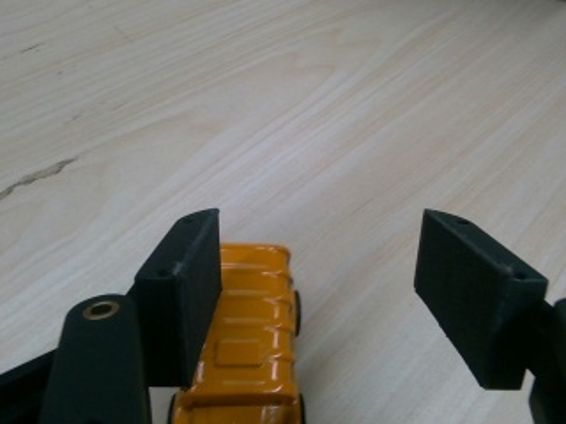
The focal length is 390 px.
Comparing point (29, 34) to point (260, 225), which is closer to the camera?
point (260, 225)

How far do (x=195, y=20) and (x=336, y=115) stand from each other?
0.348 feet

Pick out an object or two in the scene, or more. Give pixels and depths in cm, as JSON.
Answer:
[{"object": "car", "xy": [252, 345], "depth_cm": 9.1}]

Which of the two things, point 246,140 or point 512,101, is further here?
point 512,101

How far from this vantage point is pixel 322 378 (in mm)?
134

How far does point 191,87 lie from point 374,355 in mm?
154

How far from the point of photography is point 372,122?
19.7 centimetres

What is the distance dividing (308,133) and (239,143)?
35mm

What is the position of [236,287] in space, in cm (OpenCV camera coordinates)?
(-1.2, 1.9, 9.6)

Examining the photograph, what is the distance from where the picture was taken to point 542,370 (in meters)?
0.067

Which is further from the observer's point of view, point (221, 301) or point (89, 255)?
point (89, 255)

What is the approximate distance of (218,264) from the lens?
0.092 m

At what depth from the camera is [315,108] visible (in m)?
0.199

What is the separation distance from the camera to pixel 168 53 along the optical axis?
0.210m

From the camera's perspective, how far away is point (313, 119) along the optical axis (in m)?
0.195

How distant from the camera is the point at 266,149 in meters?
0.182

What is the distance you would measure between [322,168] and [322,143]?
0.015 m

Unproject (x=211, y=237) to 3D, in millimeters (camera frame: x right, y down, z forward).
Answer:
(-16, 6, 88)
